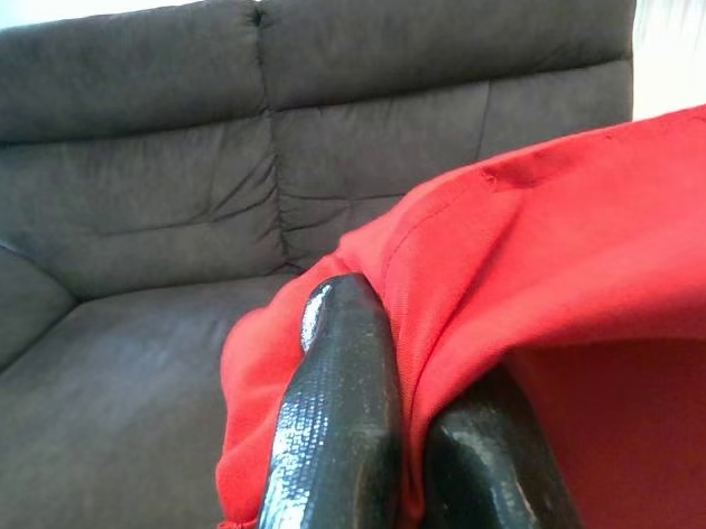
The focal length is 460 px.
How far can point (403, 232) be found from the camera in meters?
0.073

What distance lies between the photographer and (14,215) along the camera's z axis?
88.3 cm

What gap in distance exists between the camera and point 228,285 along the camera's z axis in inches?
34.11

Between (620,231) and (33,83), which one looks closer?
(620,231)

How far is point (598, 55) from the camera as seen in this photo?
0.800 metres

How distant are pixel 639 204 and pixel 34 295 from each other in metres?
1.013

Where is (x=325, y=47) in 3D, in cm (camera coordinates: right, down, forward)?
(-4.7, -37.1, 77.6)

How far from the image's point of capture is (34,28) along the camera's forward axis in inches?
32.34

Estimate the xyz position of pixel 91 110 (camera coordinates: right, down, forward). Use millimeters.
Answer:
(-482, -284, 839)

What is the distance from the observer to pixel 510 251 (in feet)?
0.233

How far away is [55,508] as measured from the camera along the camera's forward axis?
51.0 centimetres

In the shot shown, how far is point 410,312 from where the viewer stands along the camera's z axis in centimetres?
6.4

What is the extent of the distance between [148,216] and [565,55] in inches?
32.11

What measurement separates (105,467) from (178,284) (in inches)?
16.38

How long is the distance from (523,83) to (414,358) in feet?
2.836

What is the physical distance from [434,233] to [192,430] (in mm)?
563

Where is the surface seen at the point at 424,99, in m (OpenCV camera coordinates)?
(0.127, -0.296, 0.811)

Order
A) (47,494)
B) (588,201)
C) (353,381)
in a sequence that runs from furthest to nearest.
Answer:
(47,494), (588,201), (353,381)

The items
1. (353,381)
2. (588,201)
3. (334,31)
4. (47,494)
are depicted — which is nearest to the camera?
(353,381)

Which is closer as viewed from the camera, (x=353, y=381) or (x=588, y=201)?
(x=353, y=381)

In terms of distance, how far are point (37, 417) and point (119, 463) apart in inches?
6.31

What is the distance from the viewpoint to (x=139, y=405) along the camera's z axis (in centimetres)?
58.8

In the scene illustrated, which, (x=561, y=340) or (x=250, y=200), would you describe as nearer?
(x=561, y=340)
